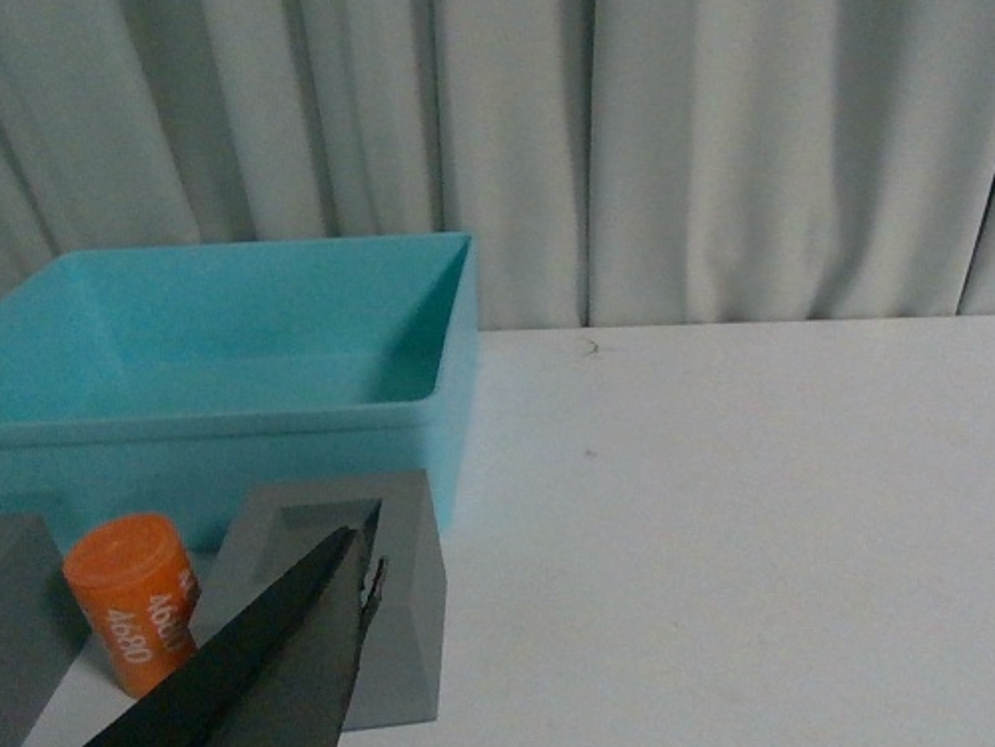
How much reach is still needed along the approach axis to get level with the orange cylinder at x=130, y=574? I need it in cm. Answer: about 17.6 centimeters
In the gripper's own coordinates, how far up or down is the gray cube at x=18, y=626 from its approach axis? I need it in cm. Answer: down by 22.2 centimeters
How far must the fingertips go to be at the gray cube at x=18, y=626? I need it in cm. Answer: about 39.4 centimeters
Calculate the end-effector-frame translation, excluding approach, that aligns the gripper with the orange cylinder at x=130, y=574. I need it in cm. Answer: left by 21.1 centimeters, down by 18.8 centimeters
